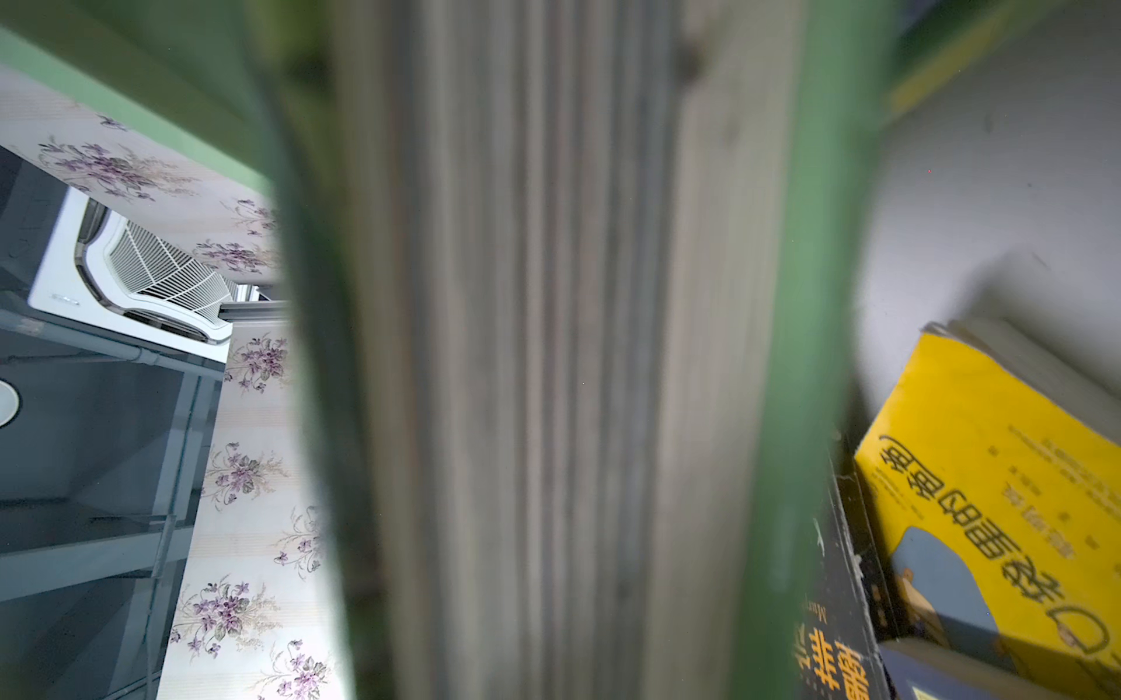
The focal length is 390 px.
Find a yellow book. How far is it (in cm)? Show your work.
Pixel: (994, 477)
Edges: (988, 354), (988, 662)
Span in the image = 662 - 354 = 308 px
Actual span: about 12.2 cm
Distance = focal length * actual span / span in the image = 390 * 12.2 / 308 = 15.4 cm
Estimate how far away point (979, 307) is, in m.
0.179
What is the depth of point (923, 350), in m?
0.180
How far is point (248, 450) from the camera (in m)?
0.810
